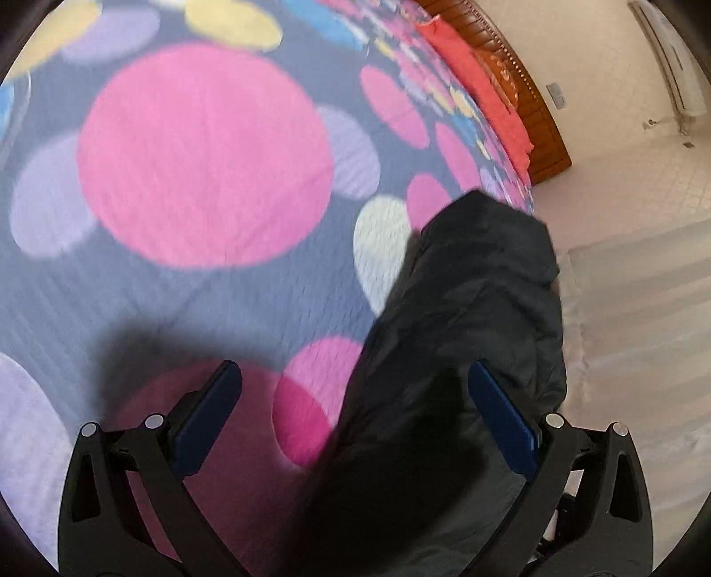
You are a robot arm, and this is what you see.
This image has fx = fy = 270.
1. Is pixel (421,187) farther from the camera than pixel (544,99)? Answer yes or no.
No
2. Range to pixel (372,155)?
8.8 in
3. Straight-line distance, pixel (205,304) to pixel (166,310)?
0.8 in
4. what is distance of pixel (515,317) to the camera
6.0 in
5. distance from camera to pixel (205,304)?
4.3 in
